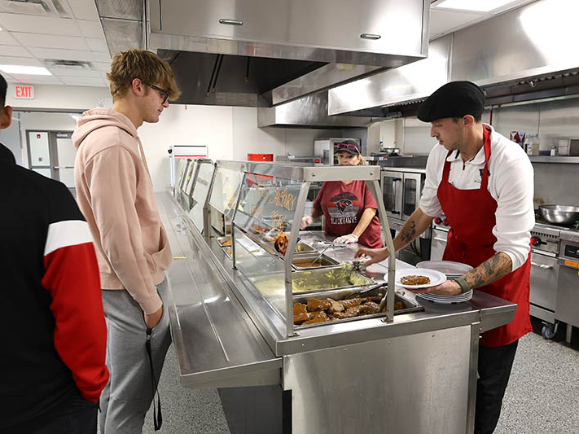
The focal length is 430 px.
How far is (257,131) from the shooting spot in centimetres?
860

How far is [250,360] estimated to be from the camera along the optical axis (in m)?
1.37

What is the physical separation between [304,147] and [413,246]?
4.25 m

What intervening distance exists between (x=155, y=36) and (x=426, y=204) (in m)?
1.49

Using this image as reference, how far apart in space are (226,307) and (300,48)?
3.88ft

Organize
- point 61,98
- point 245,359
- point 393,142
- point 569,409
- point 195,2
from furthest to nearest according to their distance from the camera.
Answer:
point 61,98, point 393,142, point 569,409, point 195,2, point 245,359

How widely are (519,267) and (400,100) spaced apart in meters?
3.69

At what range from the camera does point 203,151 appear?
7934mm

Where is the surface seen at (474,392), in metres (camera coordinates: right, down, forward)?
(0.74, 0.70, 1.69)

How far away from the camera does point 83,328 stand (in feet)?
3.74

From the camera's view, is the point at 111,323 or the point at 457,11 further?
the point at 457,11

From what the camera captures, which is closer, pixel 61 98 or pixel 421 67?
pixel 421 67

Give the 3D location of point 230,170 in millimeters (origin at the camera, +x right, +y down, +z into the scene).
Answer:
(-349, -277, 2552)

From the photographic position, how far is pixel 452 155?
2.01 metres

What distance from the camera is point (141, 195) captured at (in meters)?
1.57

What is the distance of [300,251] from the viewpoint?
254 cm

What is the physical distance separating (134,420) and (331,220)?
76.6 inches

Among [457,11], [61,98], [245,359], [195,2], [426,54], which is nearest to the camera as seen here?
[245,359]

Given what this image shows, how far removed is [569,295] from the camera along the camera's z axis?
3400 millimetres

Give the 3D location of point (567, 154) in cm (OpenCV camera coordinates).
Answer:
(258, -58, 389)

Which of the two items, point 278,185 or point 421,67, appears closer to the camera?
point 278,185

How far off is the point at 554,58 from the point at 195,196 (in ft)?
10.7

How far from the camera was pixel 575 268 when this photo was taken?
3343 millimetres
